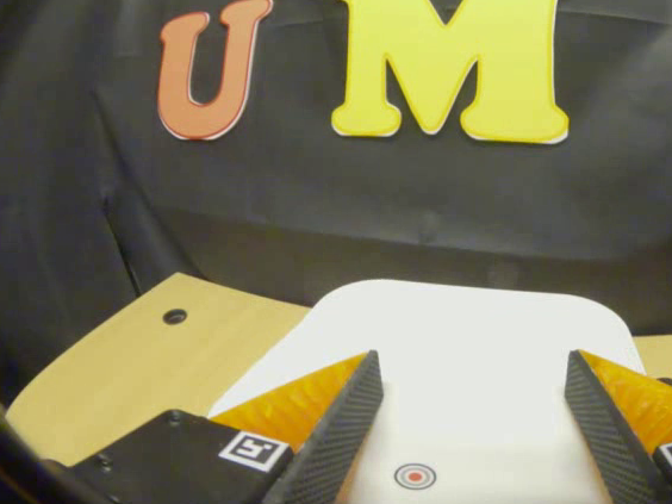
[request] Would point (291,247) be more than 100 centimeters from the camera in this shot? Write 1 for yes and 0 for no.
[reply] 0
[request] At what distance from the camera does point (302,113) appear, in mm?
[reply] 580
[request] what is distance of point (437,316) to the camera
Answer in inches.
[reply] 9.8
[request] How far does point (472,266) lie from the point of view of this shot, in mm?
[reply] 548
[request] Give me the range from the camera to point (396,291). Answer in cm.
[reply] 27.5
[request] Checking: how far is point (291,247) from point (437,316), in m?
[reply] 0.477
